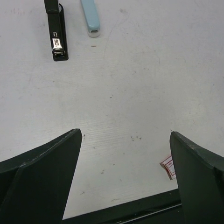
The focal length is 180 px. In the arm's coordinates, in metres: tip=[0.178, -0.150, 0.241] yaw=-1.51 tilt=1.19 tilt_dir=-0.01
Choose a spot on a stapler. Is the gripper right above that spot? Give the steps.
Stapler: at (56, 35)
Where the gripper would land: (109, 156)
Error right in the image ≈ -0.124 m
Error up in the image ≈ 0.239 m
Image right, in the arm's axes = (cos(yaw), sin(yaw)) = (cos(-1.51), sin(-1.51)) = (0.061, -0.998)
Image up, in the arm's axes = (-sin(yaw), cos(yaw)) = (0.998, 0.061)
Move = error right · image right + error up · image up = -0.124 · (0.061, -0.998) + 0.239 · (0.998, 0.061) = (0.231, 0.138) m
Goal = tip + move = (0.178, -0.150) + (0.231, 0.138) = (0.409, -0.012) m
Length of the move = √(0.231² + 0.138²) = 0.269 m
Lined up (within 0.02 m)? 0.269 ≥ 0.02, so no
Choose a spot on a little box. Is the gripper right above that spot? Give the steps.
Little box: at (168, 167)
Where the gripper would land: (109, 156)
Error right in the image ≈ 0.117 m
Error up in the image ≈ -0.019 m
Image right, in the arm's axes = (cos(yaw), sin(yaw)) = (cos(-1.51), sin(-1.51)) = (0.061, -0.998)
Image up, in the arm's axes = (-sin(yaw), cos(yaw)) = (0.998, 0.061)
Move = error right · image right + error up · image up = 0.117 · (0.061, -0.998) + (-0.019) · (0.998, 0.061) = (-0.012, -0.118) m
Goal = tip + move = (0.178, -0.150) + (-0.012, -0.118) = (0.166, -0.268) m
Length of the move = √((-0.012)² + (-0.118)²) = 0.119 m
Lined up (within 0.02 m)? 0.119 ≥ 0.02, so no
